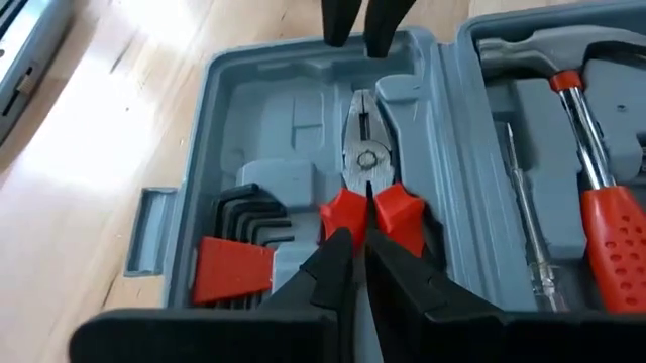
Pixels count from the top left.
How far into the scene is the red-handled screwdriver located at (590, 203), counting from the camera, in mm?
127 mm.
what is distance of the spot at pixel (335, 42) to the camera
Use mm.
132 mm.
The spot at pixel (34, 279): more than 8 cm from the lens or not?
Yep.
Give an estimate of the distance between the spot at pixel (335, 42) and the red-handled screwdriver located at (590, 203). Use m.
0.119 m.
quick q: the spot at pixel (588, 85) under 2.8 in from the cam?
Nope.
